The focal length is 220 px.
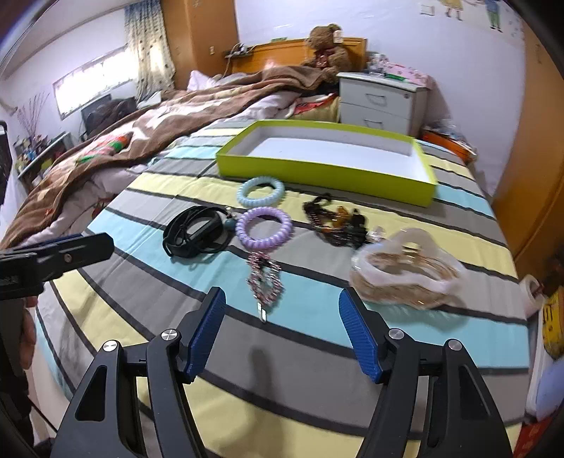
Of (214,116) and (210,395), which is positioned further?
(214,116)

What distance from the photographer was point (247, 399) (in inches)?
4.18

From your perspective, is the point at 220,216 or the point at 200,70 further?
the point at 200,70

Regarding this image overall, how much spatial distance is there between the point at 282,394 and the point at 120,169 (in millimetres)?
670

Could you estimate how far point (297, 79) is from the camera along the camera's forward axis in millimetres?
949

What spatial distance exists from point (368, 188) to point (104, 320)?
306 mm

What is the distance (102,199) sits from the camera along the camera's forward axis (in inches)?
19.59

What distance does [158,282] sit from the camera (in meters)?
0.171

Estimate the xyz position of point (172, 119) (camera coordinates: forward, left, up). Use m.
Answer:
(0.721, 0.446, 0.486)

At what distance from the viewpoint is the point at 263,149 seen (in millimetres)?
329

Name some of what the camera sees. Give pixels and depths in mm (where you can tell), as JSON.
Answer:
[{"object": "pink beaded chain", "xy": [264, 278]}, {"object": "purple coil band", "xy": [263, 228]}, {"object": "blue coil band", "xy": [260, 191]}, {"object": "empty lime-green box", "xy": [328, 155], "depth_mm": 300}]

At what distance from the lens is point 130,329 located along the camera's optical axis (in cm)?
13.7

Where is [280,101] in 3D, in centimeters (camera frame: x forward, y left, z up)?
(81.8, 0.1, 59.0)

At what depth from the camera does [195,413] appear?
9.7cm

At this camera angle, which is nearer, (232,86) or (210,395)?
(210,395)

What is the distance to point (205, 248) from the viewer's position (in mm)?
194

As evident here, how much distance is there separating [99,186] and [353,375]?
0.734 metres

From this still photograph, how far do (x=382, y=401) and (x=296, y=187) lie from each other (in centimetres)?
23.3
